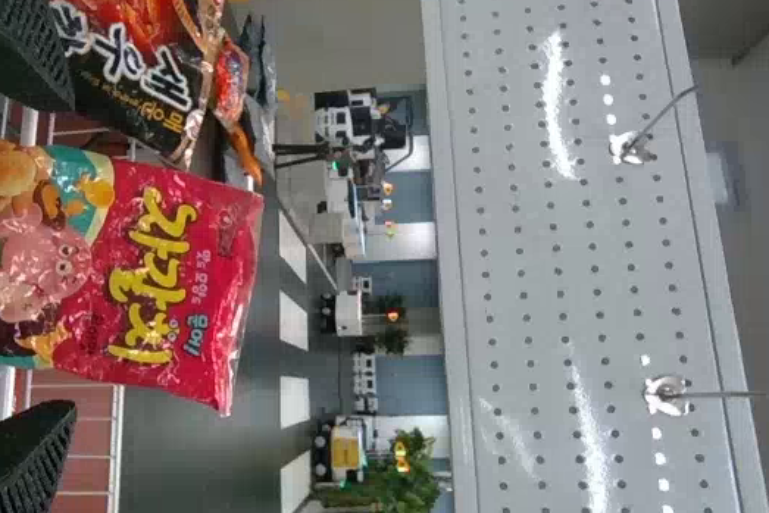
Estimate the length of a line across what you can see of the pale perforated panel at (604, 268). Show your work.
Physical size ≈ 19.1 cm
Opposite edges: (440, 280), (723, 261)
Size in the image = sqrt((723 - 440)^2 + (280 - 261)^2) = 284 px
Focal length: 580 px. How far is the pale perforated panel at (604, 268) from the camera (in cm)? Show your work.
Distance = focal length * physical size / size in the image = 580 * 19.1 / 284 = 39.0 cm
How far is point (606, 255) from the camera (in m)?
0.403
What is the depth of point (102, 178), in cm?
41.5
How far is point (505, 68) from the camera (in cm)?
44.3
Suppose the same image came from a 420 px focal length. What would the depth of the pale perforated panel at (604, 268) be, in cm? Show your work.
Distance = focal length * physical size / size in the image = 420 * 19.1 / 284 = 28.2 cm
